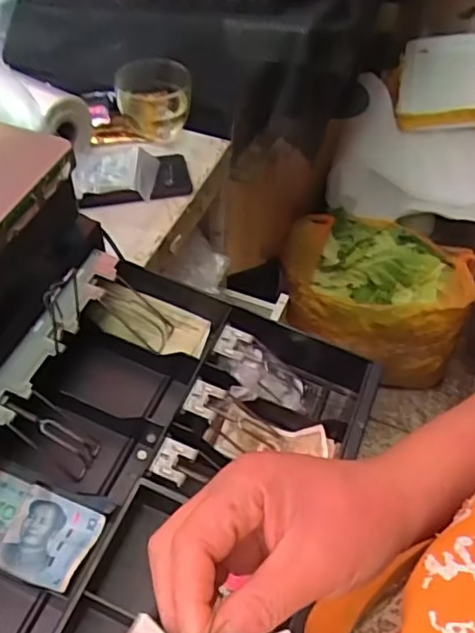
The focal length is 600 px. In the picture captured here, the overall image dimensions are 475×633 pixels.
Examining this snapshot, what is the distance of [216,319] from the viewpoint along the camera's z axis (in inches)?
23.56

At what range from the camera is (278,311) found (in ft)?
3.300

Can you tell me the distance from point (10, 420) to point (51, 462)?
2.02 inches

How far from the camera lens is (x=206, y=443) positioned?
496mm

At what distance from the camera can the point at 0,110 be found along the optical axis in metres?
0.658

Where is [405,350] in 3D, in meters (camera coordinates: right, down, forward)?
(0.404, 0.083, 1.466)

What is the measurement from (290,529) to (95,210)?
0.564 m

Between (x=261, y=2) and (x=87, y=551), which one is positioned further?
(x=261, y=2)

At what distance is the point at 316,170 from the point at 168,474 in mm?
1066

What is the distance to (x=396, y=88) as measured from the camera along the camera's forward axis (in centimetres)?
188.0

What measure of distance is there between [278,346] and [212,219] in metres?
0.403

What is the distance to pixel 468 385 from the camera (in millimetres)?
1687

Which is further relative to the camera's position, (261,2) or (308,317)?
(308,317)

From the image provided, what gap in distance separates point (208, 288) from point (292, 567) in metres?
0.663

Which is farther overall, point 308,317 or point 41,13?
point 308,317

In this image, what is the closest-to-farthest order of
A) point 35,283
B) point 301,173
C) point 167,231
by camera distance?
1. point 35,283
2. point 167,231
3. point 301,173

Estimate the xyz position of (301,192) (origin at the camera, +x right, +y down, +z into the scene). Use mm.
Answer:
(159, -310, 1520)

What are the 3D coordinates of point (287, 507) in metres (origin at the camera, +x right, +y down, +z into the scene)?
(0.021, 0.080, 0.250)

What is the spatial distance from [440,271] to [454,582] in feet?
4.428

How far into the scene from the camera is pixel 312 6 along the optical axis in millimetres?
820

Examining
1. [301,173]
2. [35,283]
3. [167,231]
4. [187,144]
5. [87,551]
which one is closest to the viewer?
[87,551]

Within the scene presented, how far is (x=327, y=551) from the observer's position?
0.241 meters

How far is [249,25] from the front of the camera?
78.4cm
